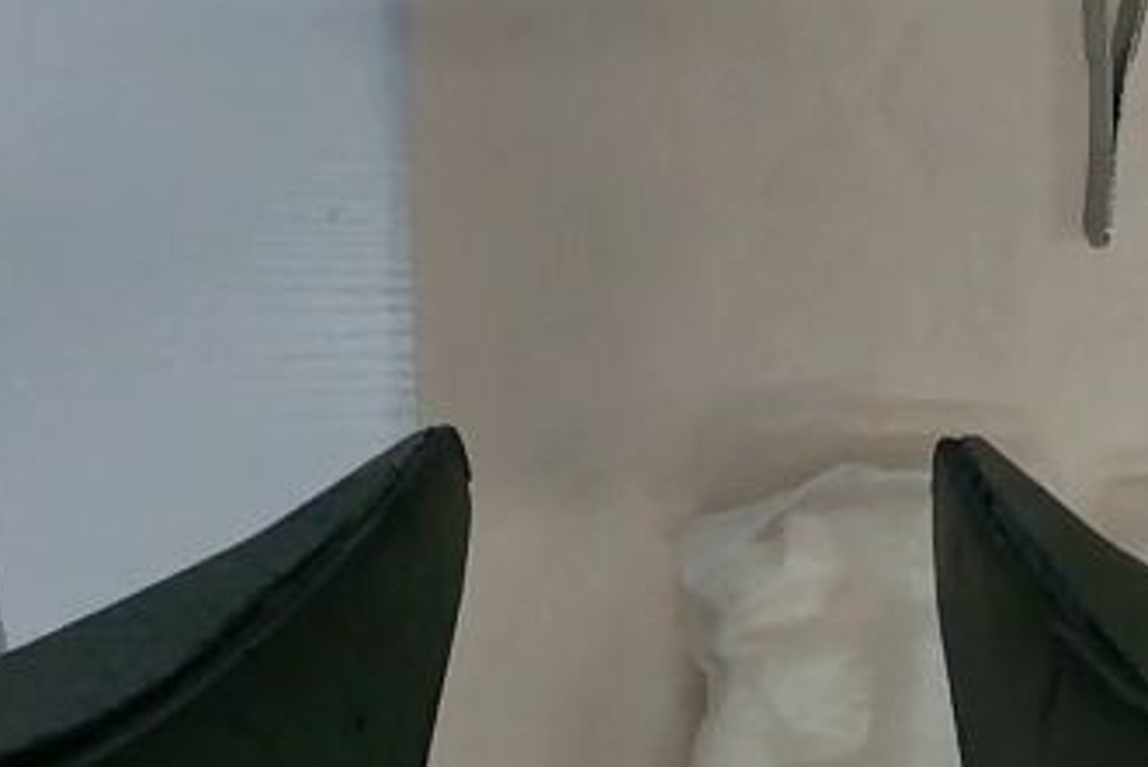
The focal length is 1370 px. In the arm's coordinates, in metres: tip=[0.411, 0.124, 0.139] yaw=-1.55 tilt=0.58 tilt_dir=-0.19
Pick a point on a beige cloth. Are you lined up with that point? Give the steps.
Beige cloth: at (750, 88)
Spot straight below the gripper: (647, 198)
Offset right in the image ≈ 0.020 m
Offset up in the image ≈ 0.021 m
Image right, in the arm's axes = (cos(yaw), sin(yaw)) = (cos(-1.55), sin(-1.55)) = (0.021, -1.000)
Image up, in the arm's axes = (-sin(yaw), cos(yaw)) = (1.000, 0.021)
Move = offset right * image right + offset up * image up = 0.020 * (0.021, -1.000) + 0.021 * (1.000, 0.021) = (0.021, -0.020) m
Target = tip + move = (0.411, 0.124) + (0.021, -0.020) = (0.432, 0.104) m
Length of the move = sqrt(0.021^2 + (-0.020)^2) = 0.029 m
Lined up (within 0.02 m)? 0.029 >= 0.02, so no
